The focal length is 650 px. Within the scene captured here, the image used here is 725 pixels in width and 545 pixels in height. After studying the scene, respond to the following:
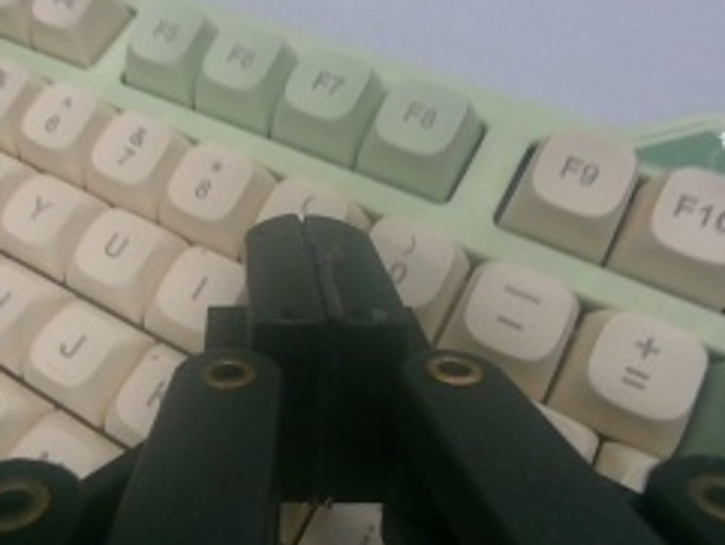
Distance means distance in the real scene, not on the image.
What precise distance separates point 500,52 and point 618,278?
9.2cm

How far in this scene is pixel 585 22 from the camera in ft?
0.62

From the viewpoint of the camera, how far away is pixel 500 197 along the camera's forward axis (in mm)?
123

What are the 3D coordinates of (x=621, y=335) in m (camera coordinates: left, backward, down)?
(-0.037, -0.103, 0.009)

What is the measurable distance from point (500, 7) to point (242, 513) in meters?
0.18

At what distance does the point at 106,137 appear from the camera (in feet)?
0.40

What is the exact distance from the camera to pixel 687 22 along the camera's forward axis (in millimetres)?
189

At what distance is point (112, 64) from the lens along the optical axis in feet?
0.46

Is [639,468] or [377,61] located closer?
[639,468]

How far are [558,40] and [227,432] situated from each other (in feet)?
0.53

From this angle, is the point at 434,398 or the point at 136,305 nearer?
the point at 434,398

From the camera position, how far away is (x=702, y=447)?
98 mm

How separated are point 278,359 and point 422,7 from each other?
0.15 m

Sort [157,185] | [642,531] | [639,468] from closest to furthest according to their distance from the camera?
[642,531] → [639,468] → [157,185]

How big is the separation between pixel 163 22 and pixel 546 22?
4.27 inches

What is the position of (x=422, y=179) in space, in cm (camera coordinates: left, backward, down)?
(-1.0, -12.0, -1.7)

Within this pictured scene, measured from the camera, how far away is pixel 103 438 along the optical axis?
10.1cm

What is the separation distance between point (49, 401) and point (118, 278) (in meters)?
0.03

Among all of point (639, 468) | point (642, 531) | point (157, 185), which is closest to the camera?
point (642, 531)

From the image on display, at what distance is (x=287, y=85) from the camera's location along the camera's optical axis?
12.3 centimetres

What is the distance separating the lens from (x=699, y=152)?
0.12m

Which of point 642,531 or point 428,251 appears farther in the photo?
point 428,251

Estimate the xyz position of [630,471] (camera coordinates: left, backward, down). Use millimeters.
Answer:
(-36, -97, 28)
